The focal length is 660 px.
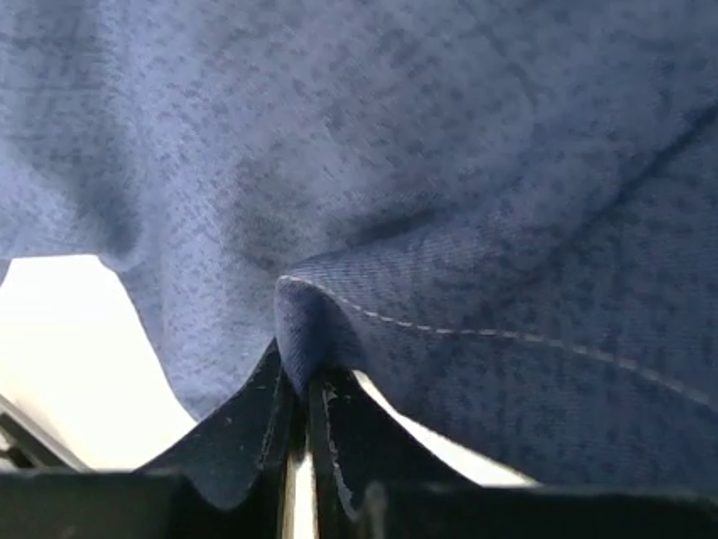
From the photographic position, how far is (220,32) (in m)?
0.102

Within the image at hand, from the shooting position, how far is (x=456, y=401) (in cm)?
11.3

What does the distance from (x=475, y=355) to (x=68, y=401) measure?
11.85 inches

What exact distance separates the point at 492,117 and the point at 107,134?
0.291 feet

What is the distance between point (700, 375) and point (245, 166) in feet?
0.254

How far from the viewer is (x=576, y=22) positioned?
76 millimetres

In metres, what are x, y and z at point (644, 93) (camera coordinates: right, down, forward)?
(0.032, -0.020, 0.076)

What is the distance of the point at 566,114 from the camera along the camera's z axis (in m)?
0.082

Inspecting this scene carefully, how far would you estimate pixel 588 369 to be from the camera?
0.099 m

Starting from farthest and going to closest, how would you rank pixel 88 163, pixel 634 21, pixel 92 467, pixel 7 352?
pixel 92 467 → pixel 7 352 → pixel 88 163 → pixel 634 21

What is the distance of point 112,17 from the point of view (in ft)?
0.391

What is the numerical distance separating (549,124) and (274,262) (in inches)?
2.45

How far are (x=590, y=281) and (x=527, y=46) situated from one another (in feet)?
0.109

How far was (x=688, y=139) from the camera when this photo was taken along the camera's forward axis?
7.7 centimetres

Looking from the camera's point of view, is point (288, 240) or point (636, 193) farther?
point (288, 240)

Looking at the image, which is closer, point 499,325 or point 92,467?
point 499,325

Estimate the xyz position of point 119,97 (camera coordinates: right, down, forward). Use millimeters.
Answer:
(-49, -35, 132)

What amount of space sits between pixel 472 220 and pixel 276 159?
0.119 feet

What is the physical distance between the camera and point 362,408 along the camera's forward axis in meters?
0.098

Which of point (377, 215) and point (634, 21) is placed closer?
point (634, 21)

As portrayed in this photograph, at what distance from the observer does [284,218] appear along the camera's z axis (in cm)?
12.0

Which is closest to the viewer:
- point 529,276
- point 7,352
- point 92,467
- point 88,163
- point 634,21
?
point 634,21

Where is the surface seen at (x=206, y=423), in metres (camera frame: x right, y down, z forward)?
(-0.021, 0.021, 0.091)
